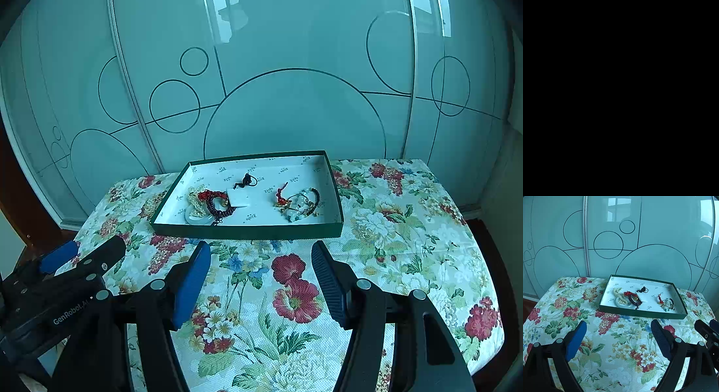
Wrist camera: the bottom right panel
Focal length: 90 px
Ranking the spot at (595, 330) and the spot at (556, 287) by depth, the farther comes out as the spot at (556, 287).
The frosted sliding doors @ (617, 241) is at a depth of 15.5 inches.
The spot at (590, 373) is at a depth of 6.1 inches.
